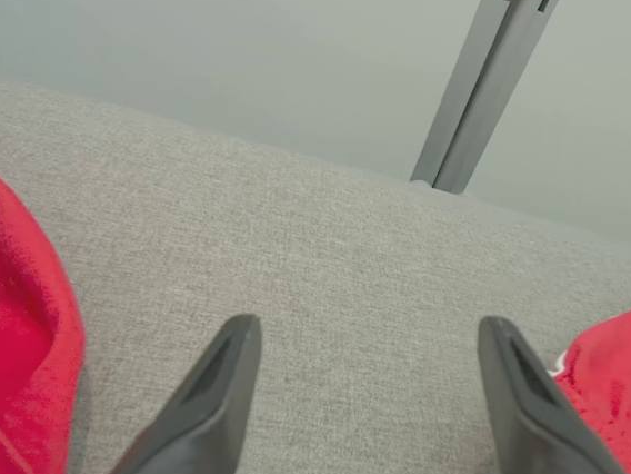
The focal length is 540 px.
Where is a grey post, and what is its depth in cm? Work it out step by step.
Location: (497, 43)
Opposite edges: (467, 32), (528, 61)
Span in the image = sqrt((528 - 467)^2 + (61 - 32)^2) = 68 px
Physical span: about 7.7 cm
Depth = focal length * physical span / span in the image = 540 * 7.7 / 68 = 61.1 cm
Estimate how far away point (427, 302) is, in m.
0.259
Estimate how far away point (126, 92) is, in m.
0.599
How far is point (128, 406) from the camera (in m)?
0.172
